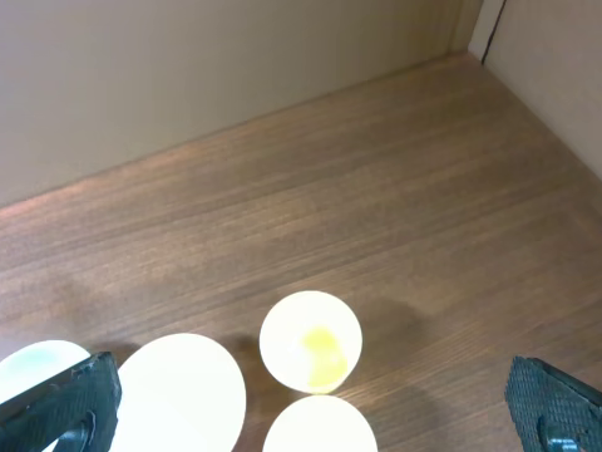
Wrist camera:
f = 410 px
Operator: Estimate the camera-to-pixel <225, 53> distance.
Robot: 474 millimeters
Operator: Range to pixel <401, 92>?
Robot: 564 millimeters
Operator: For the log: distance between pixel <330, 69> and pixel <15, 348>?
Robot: 483 millimeters
